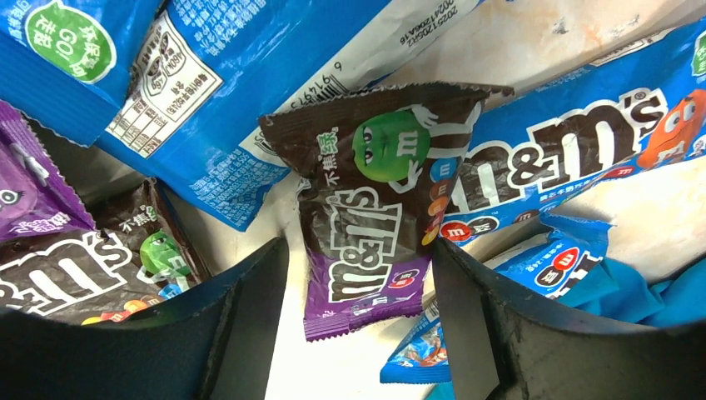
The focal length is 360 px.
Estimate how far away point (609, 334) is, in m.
0.045
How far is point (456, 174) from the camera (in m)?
0.114
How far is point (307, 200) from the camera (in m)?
0.117
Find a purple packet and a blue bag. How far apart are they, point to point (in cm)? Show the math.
Purple packet: at (42, 210), depth ≈ 10.3 cm
Blue bag: at (609, 124), depth ≈ 12.1 cm
Offset across the image ≈ 17.9 cm
Depth offset = 12.1 - 10.3 = 1.8 cm
Distance = √(offset across the image² + depth offset²) = √(17.9² + 1.8²) = 18.0 cm
